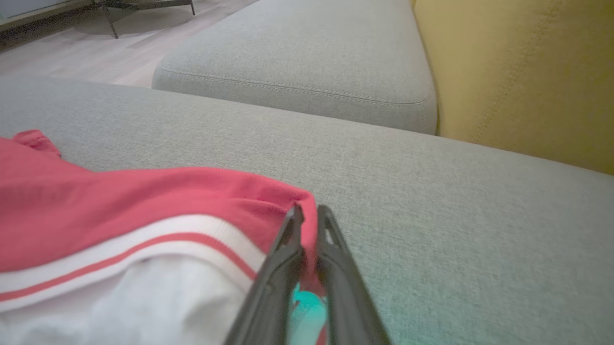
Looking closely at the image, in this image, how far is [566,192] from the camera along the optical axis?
0.216 m

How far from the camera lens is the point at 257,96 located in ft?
1.456

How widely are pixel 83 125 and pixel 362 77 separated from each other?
38.6 cm

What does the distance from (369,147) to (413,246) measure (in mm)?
114

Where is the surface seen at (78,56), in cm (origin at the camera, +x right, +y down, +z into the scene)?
(-131.5, -67.0, 142.0)

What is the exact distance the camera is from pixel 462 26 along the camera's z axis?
45.6cm

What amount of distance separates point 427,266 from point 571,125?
0.328 m

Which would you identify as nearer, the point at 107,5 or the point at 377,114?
the point at 377,114

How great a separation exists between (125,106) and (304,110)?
9.95 inches

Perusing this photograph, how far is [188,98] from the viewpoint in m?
0.318

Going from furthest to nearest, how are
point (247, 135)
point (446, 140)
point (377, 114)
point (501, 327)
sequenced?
point (377, 114), point (446, 140), point (247, 135), point (501, 327)

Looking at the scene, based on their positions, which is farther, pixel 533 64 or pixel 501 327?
pixel 533 64

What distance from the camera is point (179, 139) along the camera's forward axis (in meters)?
0.232

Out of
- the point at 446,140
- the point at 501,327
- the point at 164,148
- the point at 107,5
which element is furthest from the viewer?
the point at 107,5

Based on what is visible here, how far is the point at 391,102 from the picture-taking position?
1.366 feet

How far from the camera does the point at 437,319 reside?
0.122 meters

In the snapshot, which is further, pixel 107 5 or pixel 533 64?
pixel 107 5

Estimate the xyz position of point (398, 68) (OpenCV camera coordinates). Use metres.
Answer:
(0.167, -0.189, 0.469)

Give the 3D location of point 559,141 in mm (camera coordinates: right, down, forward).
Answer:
(334, -41, 322)

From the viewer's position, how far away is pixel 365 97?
41.8 centimetres

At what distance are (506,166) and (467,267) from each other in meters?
0.152

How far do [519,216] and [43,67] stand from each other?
2.041 m

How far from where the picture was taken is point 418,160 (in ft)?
0.760
